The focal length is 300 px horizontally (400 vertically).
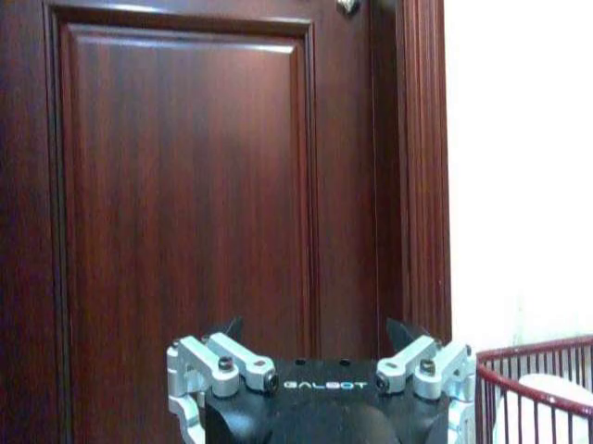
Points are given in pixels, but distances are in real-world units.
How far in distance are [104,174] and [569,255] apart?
0.824 metres

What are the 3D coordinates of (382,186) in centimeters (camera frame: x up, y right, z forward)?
(5.4, 14.4, 54.4)

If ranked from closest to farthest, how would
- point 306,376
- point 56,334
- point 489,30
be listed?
point 306,376
point 56,334
point 489,30

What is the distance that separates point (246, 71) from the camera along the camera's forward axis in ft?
1.743

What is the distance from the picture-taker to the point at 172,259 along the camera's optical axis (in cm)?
50.5

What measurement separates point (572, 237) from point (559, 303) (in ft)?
0.319

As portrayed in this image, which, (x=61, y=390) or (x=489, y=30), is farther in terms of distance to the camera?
(x=489, y=30)

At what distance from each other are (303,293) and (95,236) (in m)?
0.353

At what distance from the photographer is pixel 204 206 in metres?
0.516

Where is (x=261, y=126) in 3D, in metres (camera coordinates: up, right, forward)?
(0.134, -0.073, 0.536)

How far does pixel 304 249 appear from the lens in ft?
1.811

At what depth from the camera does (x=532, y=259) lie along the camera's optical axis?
53.4 cm

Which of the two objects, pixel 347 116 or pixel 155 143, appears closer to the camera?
pixel 155 143

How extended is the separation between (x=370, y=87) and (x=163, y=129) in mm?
378

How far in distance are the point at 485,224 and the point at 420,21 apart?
0.276m

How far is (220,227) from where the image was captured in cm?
52.1

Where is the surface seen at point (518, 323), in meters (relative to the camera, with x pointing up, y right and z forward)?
(-0.128, 0.377, 0.523)

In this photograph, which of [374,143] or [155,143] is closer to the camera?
[155,143]

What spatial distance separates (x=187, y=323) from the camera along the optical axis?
0.511 meters

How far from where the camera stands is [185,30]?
51.2 cm

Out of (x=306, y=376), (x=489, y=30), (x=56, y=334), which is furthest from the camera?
(x=489, y=30)

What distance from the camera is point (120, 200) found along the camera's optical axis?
0.488 m

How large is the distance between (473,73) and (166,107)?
1.724 feet
